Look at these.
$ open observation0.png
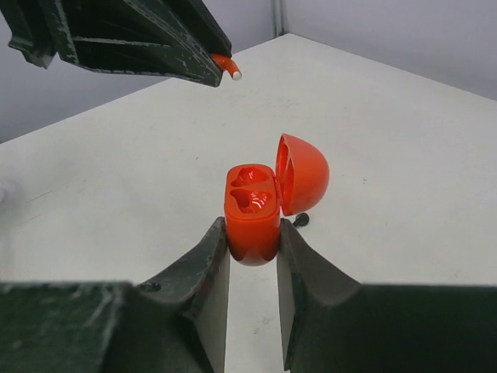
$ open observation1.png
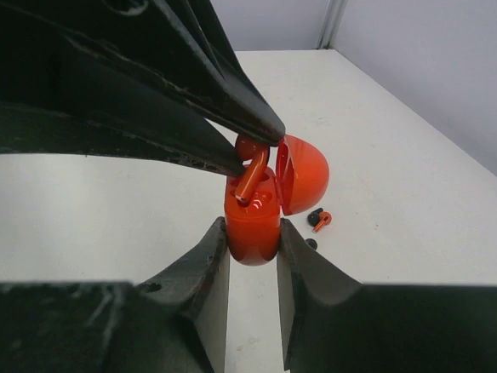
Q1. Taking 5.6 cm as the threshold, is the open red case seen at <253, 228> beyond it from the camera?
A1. yes

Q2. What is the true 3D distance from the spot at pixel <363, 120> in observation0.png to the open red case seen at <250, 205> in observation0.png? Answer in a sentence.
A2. The Euclidean distance from the spot at pixel <363, 120> in observation0.png to the open red case seen at <250, 205> in observation0.png measures 43.5 cm.

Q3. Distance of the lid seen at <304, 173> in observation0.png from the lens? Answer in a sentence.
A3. Relative to the camera, the lid seen at <304, 173> in observation0.png sits at a depth of 11.0 cm.

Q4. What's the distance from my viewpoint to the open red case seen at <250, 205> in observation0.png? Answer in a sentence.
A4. The open red case seen at <250, 205> in observation0.png lies at roughly 12.6 cm from the camera.

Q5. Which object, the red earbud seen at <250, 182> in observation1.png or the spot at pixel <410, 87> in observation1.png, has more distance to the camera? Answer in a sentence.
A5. Between the red earbud seen at <250, 182> in observation1.png and the spot at pixel <410, 87> in observation1.png, the one lying at greater depth is the spot at pixel <410, 87> in observation1.png.

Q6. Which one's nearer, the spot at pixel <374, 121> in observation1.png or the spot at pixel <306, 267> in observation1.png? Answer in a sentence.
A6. Between the spot at pixel <374, 121> in observation1.png and the spot at pixel <306, 267> in observation1.png, the lens is nearest to the spot at pixel <306, 267> in observation1.png.

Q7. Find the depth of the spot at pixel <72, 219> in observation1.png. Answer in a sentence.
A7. Judging by eye, the spot at pixel <72, 219> in observation1.png is 34.2 cm from the camera.

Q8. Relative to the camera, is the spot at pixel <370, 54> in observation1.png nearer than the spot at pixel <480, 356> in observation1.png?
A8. no

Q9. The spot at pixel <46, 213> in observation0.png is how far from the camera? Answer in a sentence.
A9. Relative to the camera, the spot at pixel <46, 213> in observation0.png sits at a depth of 44.1 cm.

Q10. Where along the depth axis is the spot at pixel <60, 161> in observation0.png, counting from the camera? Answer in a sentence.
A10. The z-distance from the camera to the spot at pixel <60, 161> in observation0.png is 52.6 cm.

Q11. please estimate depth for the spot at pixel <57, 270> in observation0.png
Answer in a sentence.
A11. Seen from the camera, the spot at pixel <57, 270> in observation0.png lies at a depth of 36.9 cm.

